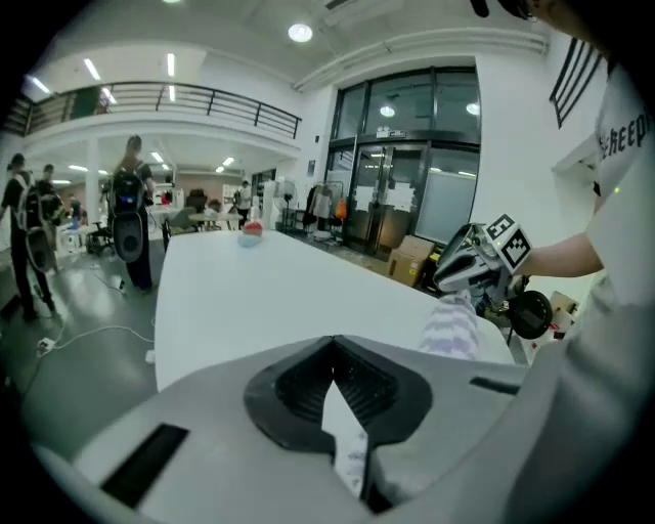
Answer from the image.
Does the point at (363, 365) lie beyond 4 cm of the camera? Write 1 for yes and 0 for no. 1
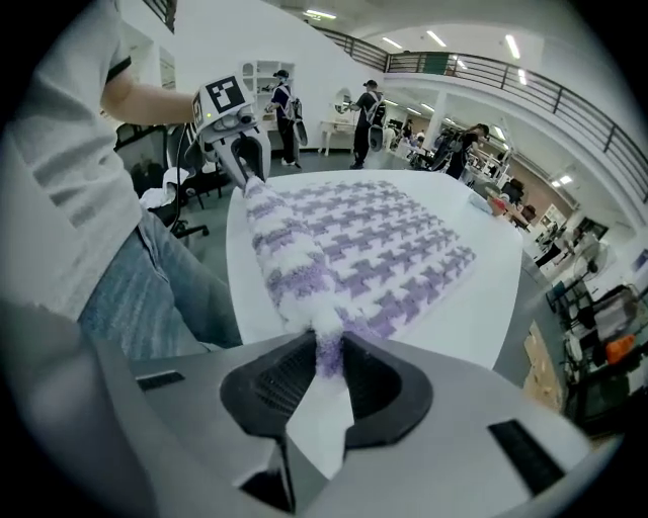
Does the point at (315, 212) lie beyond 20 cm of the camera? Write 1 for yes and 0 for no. 1
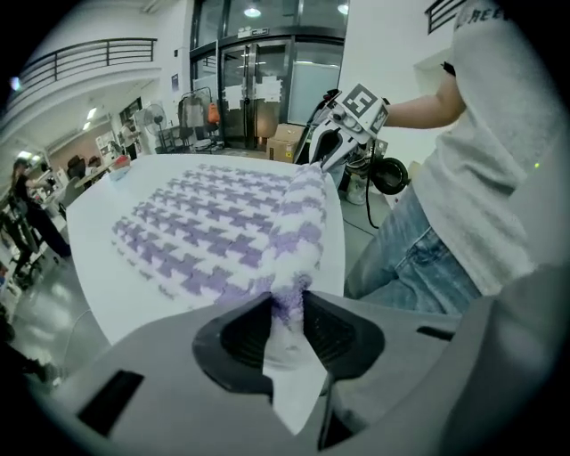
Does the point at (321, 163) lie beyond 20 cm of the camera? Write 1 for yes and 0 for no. 1
